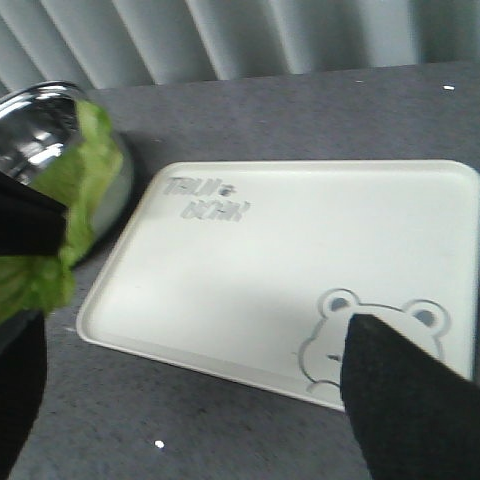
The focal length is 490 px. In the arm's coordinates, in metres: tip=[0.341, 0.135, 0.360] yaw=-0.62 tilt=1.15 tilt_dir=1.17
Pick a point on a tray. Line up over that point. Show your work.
Tray: pixel (329, 231)
Going straight down, the gripper lands: below the image
Offset right in the image ≈ 0.012 m
Offset up in the image ≈ 0.269 m
Image right, in the arm's axes = (cos(yaw), sin(yaw)) = (cos(-0.62), sin(-0.62)) = (0.814, -0.581)
Image up, in the arm's axes = (-sin(yaw), cos(yaw)) = (0.581, 0.814)
Move = offset right * image right + offset up * image up = 0.012 * (0.814, -0.581) + 0.269 * (0.581, 0.814) = (0.166, 0.212) m
Target = tip + move = (0.341, 0.135) + (0.166, 0.212) = (0.507, 0.347) m
Distance to move = sqrt(0.166^2 + 0.212^2) = 0.269 m
Lined up to begin with (within 0.02 m)? 0.269 >= 0.02, so no
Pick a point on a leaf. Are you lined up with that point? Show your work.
Leaf: pixel (3, 284)
Going straight down, the gripper lands: below the image
Offset right in the image ≈ -0.130 m
Offset up in the image ≈ 0.088 m
Image right, in the arm's axes = (cos(yaw), sin(yaw)) = (cos(-0.62), sin(-0.62)) = (0.814, -0.581)
Image up, in the arm's axes = (-sin(yaw), cos(yaw)) = (0.581, 0.814)
Move = offset right * image right + offset up * image up = -0.130 * (0.814, -0.581) + 0.088 * (0.581, 0.814) = (-0.055, 0.147) m
Target = tip + move = (0.341, 0.135) + (-0.055, 0.147) = (0.286, 0.282) m
Distance to move = sqrt((-0.055)^2 + 0.147^2) = 0.157 m
Lined up (within 0.02 m)? 0.157 >= 0.02, so no
